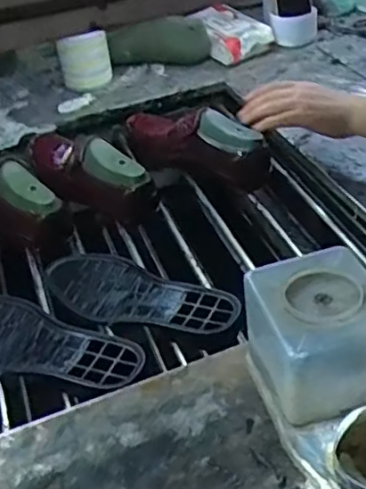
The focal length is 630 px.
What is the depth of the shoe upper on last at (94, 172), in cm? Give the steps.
Opposite edges: (29, 147), (158, 202)
Physical span ≈ 21.2 cm
Apparent span = sqrt((158 - 29)^2 + (202 - 147)^2) = 140 px
Depth = focal length * physical span / apparent span = 630 * 21.2 / 140 = 95.4 cm
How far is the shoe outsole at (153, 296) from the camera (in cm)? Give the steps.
Opposite edges: (44, 280), (241, 308)
Physical span ≈ 23.7 cm
Apparent span = sqrt((241 - 44)^2 + (308 - 280)^2) = 199 px
Depth = focal length * physical span / apparent span = 630 * 23.7 / 199 = 75.0 cm
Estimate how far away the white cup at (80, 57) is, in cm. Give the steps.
Opposite edges: (80, 34), (93, 90)
Physical span ≈ 10.1 cm
Apparent span = sqrt((93 - 80)^2 + (90 - 34)^2) = 57 px
Depth = focal length * physical span / apparent span = 630 * 10.1 / 57 = 111.6 cm
